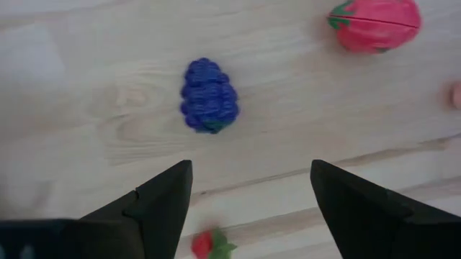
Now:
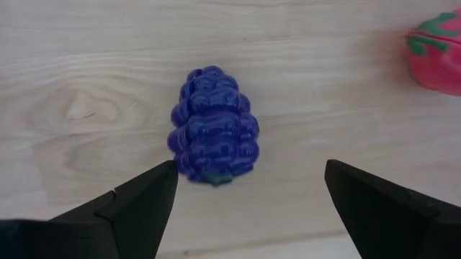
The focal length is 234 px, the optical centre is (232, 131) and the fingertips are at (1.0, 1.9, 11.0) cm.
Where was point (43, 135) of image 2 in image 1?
[101, 119]
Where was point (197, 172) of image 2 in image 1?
[198, 121]
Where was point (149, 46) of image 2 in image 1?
[161, 51]
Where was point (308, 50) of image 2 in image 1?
[267, 37]
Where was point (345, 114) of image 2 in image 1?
[302, 78]
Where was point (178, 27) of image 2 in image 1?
[179, 36]
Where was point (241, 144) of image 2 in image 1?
[224, 102]
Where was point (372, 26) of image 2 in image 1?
[309, 15]
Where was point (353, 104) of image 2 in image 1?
[307, 70]
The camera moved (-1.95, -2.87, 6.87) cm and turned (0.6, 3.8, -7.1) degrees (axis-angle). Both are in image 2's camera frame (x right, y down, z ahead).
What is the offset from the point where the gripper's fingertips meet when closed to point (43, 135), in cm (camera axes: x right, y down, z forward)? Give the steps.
Same point in image 1: (101, 119)
Lens distortion: small
With the camera's turn undone = (101, 119) rotated by (-0.6, -3.8, 7.1) degrees = (82, 103)
Disparity in x = 82 − 43 = 39 px
Pixels from centre = 82 − 232 = -150 px
Depth = (focal length × move right − pixels from centre × move ahead) ÷ disparity = (234 × (-1.95) − (-150) × 6.87) ÷ 39 = (-456.3 − (-1030.5)) ÷ 39 = 574.2 ÷ 39 = 14.7 cm
Right of the camera = (x − centre x) × depth ÷ focal length = (43 − 232) × 14.7 ÷ 234 = -11.9 cm
Down from the camera = (y − centre y) × depth ÷ focal length = (135 − 131) × 14.7 ÷ 234 = 0.3 cm
Offset = (right, down, depth) − fingertips = (-11.9, 0.3, 14.7) − (1.0, 1.9, 11.0) = (-12.9, -1.6, 3.7) cm
Between the fingers? no
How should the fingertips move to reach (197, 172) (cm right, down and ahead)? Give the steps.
Same point in image 1: (198, 121)
Lens distortion: small
With the camera's turn undone = (198, 121) rotated by (-0.6, -3.8, 7.1) degrees = (183, 118)
Disparity in y = 118 − 172 = -54 px
Pixels from centre = 118 − 131 = -13 px
Depth = (focal length × move down − pixels from centre × move ahead) ÷ disparity = (234 × (-2.87) − (-13) × 6.87) ÷ (-54) = (-671.58 − (-89.31)) ÷ (-54) = -582.27 ÷ (-54) = 10.8 cm
Right of the camera = (x − centre x) × depth ÷ focal length = (197 − 232) × 10.8 ÷ 234 = -1.6 cm
Down from the camera = (y − centre y) × depth ÷ focal length = (172 − 131) × 10.8 ÷ 234 = 1.9 cm
Offset = (right, down, depth) − fingertips = (-1.6, 1.9, 10.8) − (1.0, 1.9, 11.0) = (-2.6, 0.0, -0.2) cm
Between the fingers? maybe
